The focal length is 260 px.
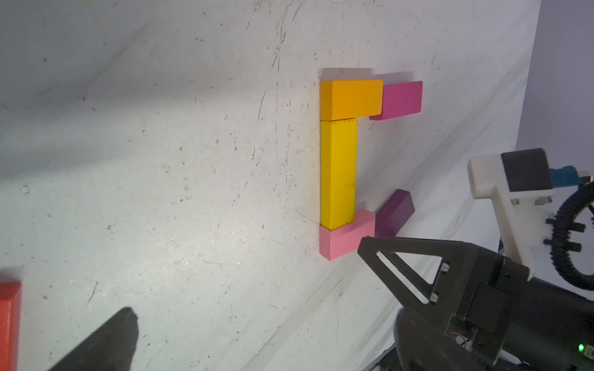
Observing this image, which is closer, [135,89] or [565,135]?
[135,89]

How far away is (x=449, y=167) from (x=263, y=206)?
283 mm

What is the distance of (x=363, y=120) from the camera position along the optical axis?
9.99 inches

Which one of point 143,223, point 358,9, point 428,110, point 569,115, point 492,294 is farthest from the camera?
point 569,115

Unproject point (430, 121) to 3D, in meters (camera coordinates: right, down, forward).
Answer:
(0.154, -0.071, 0.321)

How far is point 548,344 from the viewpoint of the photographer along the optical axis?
0.189m

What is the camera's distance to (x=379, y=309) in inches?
13.63

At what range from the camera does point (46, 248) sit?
129mm

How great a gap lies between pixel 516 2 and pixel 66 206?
0.549m

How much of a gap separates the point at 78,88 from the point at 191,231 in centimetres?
10.3

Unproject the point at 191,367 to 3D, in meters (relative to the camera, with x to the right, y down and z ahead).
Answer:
(-0.084, 0.135, 0.201)

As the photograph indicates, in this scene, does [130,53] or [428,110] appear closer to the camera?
[130,53]

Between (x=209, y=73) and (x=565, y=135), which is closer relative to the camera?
(x=209, y=73)

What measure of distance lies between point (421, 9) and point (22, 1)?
31.1cm

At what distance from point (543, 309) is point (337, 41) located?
0.755ft

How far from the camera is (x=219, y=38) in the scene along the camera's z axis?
0.522 feet

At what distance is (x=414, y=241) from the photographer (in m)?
0.213

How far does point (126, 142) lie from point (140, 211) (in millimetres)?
41

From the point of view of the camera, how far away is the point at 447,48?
308 millimetres

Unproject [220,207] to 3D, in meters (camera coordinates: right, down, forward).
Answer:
(-0.057, 0.015, 0.186)

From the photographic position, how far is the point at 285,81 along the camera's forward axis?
19.5cm

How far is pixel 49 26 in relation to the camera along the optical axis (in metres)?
0.111

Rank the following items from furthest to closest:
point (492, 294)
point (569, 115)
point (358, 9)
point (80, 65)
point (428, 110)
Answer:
point (569, 115), point (428, 110), point (358, 9), point (492, 294), point (80, 65)
